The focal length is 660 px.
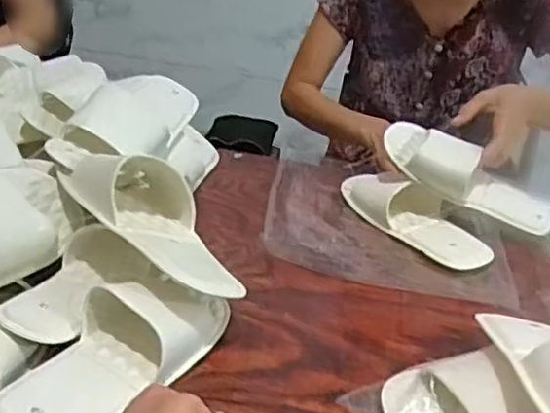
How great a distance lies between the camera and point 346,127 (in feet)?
3.47

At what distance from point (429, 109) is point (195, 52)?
1.38 m

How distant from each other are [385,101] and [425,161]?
14.28 inches

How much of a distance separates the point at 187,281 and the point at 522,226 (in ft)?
1.51

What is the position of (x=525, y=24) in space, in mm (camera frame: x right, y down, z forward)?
(407, -295, 1073)

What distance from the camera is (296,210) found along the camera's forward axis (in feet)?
2.76

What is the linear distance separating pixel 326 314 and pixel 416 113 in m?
0.59

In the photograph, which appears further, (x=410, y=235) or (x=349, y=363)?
(x=410, y=235)

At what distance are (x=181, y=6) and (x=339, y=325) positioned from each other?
1904 mm

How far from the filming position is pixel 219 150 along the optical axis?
39.63 inches

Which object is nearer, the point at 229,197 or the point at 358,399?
the point at 358,399

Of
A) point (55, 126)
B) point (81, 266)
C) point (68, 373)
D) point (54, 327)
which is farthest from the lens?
point (55, 126)

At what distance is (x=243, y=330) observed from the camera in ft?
1.99

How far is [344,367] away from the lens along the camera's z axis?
58.1cm

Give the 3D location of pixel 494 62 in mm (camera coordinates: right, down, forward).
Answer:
(363, -238, 1092)

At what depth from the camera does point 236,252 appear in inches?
28.94

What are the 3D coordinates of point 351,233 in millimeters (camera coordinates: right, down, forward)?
(94, 33, 805)

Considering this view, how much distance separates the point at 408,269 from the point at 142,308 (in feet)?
1.04

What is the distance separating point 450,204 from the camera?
85.2 centimetres

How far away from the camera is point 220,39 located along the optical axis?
2.33 meters

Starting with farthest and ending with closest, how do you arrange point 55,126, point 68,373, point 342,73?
point 342,73 → point 55,126 → point 68,373

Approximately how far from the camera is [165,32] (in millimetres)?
2345

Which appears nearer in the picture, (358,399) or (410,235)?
(358,399)
